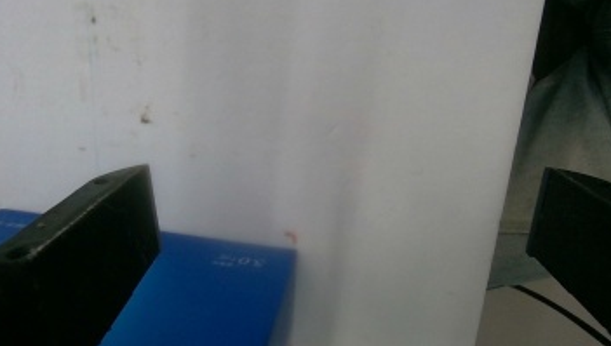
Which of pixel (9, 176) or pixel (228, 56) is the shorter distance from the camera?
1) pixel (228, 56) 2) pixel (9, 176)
1
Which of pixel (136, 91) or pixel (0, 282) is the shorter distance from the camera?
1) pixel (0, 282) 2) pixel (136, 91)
1
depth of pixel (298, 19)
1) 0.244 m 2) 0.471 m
1
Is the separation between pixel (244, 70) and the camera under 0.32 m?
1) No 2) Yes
2
